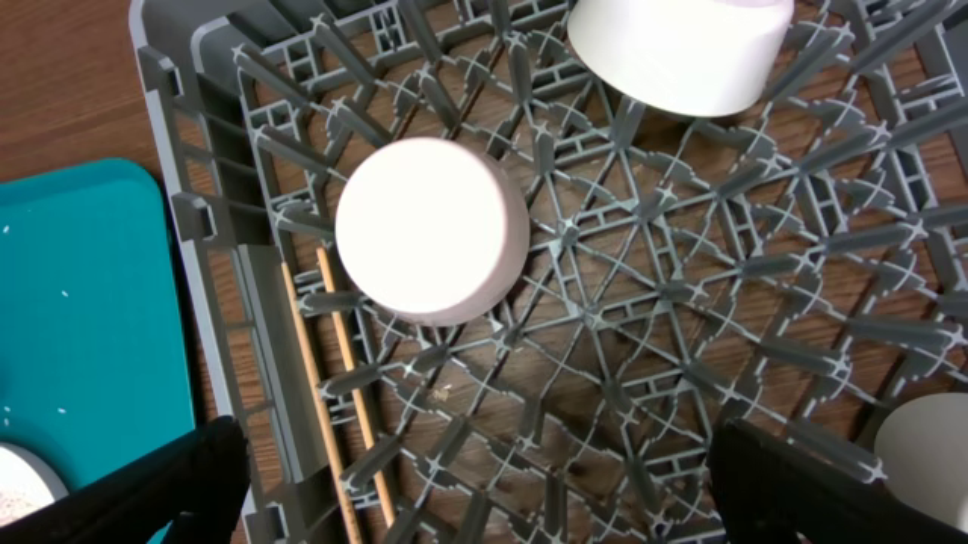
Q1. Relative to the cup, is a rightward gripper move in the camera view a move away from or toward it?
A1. toward

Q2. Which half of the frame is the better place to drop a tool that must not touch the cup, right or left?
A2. left

